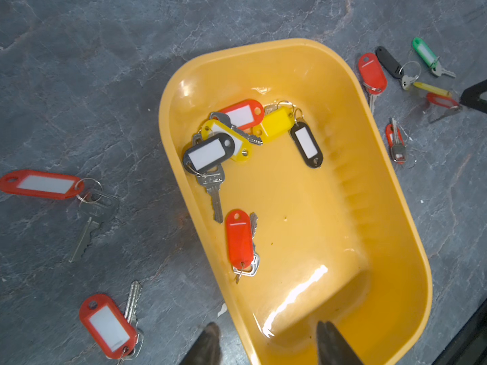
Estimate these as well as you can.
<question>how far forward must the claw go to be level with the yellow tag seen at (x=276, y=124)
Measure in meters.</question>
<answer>0.17m</answer>
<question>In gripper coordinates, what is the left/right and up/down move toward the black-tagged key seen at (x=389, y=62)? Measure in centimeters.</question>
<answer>Right: 16cm / up: 11cm</answer>
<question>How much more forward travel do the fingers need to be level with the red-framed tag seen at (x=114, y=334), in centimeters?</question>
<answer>5cm</answer>
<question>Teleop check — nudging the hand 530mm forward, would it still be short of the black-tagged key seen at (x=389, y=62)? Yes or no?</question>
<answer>No</answer>
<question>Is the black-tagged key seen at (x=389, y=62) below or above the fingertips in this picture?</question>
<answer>Above</answer>
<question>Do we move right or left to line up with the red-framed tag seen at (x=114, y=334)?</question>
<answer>Left</answer>
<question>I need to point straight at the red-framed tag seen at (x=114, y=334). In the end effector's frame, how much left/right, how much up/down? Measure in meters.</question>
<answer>Left: 0.12m / down: 0.07m</answer>
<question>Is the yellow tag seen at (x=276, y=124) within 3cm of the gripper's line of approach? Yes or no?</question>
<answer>No</answer>
